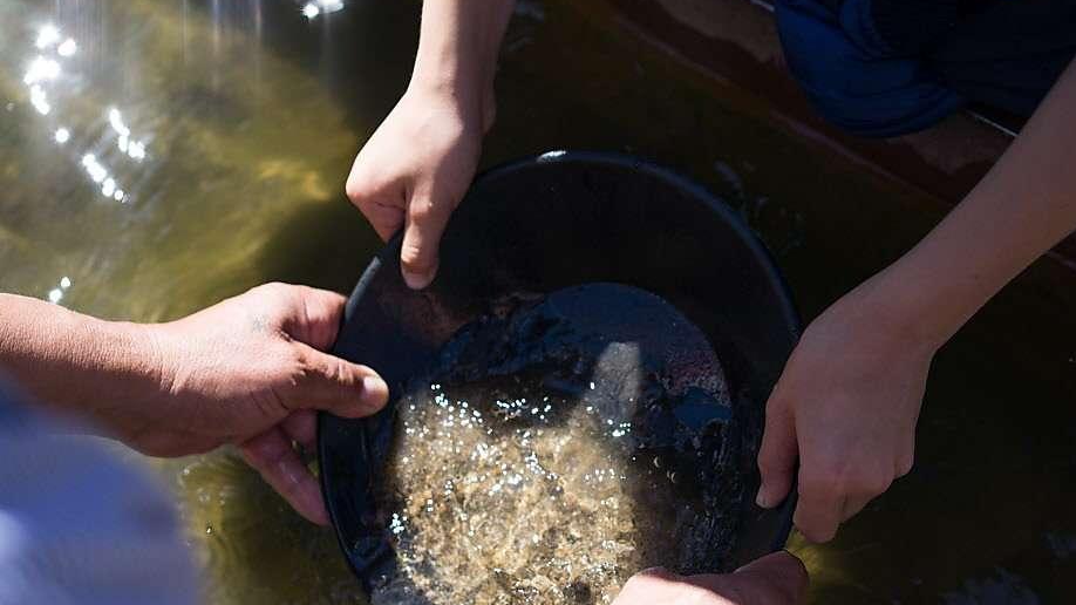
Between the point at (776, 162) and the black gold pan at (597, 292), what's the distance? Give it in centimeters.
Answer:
18.1 centimeters
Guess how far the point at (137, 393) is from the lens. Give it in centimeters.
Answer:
100.8 centimeters
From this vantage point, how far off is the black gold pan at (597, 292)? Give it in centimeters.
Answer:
119.2 centimeters
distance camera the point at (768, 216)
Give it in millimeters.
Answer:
1252 millimeters
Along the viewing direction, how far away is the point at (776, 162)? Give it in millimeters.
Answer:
1268 millimeters
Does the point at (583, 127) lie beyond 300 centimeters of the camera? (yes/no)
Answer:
No
